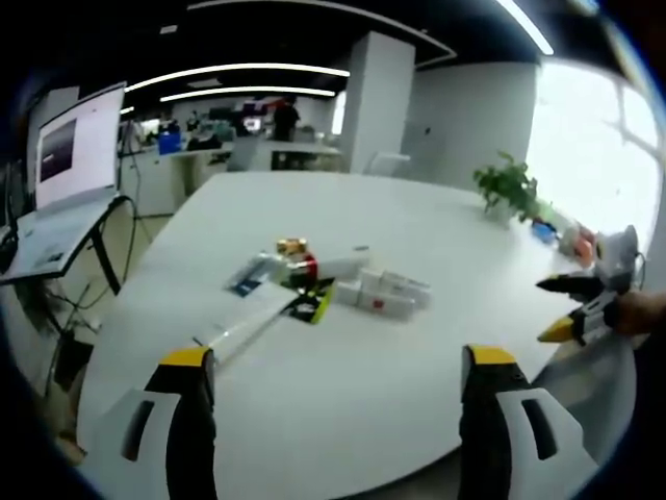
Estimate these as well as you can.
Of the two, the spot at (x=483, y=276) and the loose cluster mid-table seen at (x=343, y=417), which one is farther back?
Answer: the spot at (x=483, y=276)
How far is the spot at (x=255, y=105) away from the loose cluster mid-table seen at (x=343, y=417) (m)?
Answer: approximately 5.491 metres
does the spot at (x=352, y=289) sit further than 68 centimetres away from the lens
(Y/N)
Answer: N
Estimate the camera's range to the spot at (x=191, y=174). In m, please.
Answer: approximately 2.217 metres
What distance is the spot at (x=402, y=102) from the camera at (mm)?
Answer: approximately 2542 millimetres
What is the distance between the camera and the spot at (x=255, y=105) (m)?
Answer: approximately 4.025 metres
